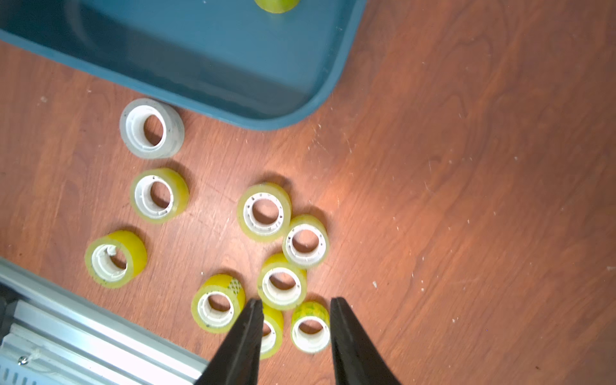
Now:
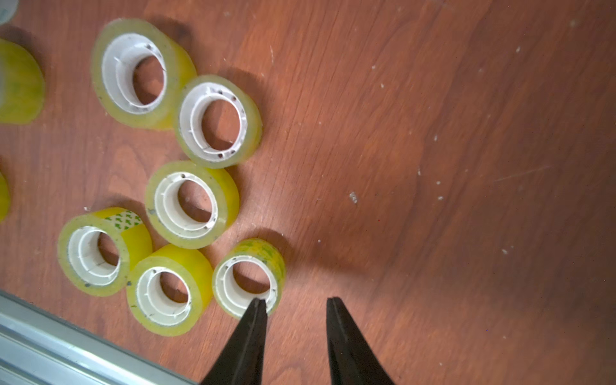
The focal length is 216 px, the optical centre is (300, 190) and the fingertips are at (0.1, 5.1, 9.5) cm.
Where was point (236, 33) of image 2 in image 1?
[318, 189]
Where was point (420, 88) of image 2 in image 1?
[417, 232]
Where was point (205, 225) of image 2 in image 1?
[289, 297]
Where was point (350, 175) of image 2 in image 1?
[374, 272]
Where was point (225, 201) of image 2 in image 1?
[305, 286]
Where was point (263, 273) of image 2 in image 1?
[320, 325]
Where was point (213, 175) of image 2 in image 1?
[301, 271]
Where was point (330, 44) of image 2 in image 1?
[372, 203]
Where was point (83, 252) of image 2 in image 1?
[206, 304]
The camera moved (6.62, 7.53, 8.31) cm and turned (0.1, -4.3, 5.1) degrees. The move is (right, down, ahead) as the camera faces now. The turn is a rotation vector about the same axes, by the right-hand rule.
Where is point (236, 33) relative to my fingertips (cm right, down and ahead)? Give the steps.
In image 1: (318, 189)
Lens distortion: small
Without the rotation = (318, 189) rotated by (-0.1, 4.3, -5.1) degrees = (334, 187)
Parallax in y = 187 - 33 = 154 px
Pixels from centre = 187 - 190 = -3 px
Depth = (focal length × move down - pixels from centre × move ahead) / parallax = (216 × 7.53 - (-3) × 8.31) / 154 = (1626.48 - (-24.93)) / 154 = 1651.41 / 154 = 10.7 cm
Right of the camera ≈ -3.2 cm
Down from the camera ≈ -7.2 cm
From the fingertips = (right, down, depth) - fingertips = (-3.2, -7.2, 10.7) - (0.1, 5.1, 9.5) = (-3.3, -12.3, 1.2) cm
If I closed now, would that point be between the fingertips? no
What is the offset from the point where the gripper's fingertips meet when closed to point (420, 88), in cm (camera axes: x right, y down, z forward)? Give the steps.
In image 1: (417, 232)
Lens distortion: small, but non-square pixels can throw off triangulation
Estimated depth ≈ 11.0 cm
Right of the camera ≈ 6.1 cm
Down from the camera ≈ -4.9 cm
From the fingertips = (right, down, depth) - fingertips = (6.1, -4.9, 11.0) - (0.1, 5.1, 9.5) = (6.0, -10.0, 1.5) cm
If I closed now, would that point be between the fingertips? no
